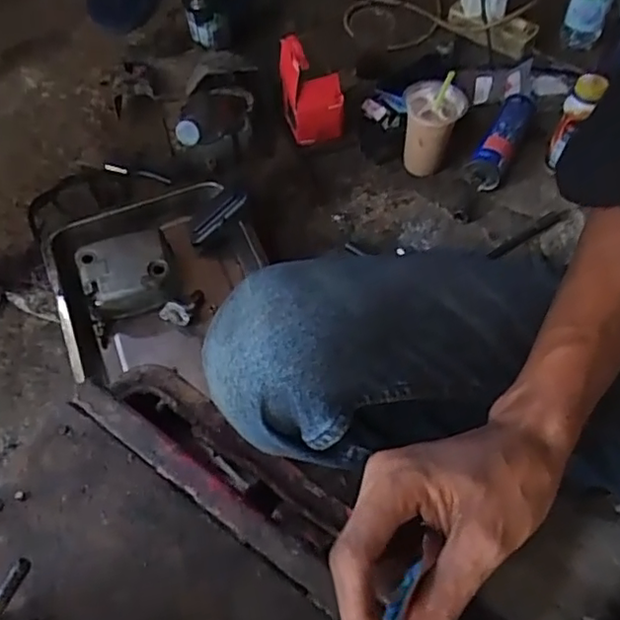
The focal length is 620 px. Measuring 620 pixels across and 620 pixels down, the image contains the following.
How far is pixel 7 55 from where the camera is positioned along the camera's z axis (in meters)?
1.04

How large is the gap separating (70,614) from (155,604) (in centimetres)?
5.1

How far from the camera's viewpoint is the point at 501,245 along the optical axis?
84.7 cm

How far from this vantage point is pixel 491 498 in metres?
0.30

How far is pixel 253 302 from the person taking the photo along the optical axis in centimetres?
35.1

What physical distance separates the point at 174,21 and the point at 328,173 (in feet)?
1.33

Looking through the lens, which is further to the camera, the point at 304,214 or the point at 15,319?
the point at 304,214

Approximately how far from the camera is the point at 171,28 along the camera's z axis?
3.481ft

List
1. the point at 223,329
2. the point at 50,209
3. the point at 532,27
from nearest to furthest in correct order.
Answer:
the point at 223,329 → the point at 50,209 → the point at 532,27

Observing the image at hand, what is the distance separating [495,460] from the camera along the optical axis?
0.31 metres

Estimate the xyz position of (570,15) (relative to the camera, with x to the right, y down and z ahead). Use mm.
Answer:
(423, -480, 1009)

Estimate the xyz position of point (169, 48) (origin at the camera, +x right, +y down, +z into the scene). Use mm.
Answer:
(-249, -462, 1097)

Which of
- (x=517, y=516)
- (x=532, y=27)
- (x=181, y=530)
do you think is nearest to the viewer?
(x=517, y=516)

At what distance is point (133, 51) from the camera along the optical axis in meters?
0.92

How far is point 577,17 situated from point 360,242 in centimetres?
54.7

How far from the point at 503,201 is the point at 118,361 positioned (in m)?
0.57

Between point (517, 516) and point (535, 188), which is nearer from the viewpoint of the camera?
point (517, 516)

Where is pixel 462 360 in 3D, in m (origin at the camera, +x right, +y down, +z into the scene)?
(0.095, 0.032, 0.385)

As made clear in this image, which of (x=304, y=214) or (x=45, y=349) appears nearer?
(x=45, y=349)

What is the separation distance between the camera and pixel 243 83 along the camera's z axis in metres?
0.92

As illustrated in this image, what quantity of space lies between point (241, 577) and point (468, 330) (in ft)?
0.70

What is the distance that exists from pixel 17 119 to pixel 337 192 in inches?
22.44

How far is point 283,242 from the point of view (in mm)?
878
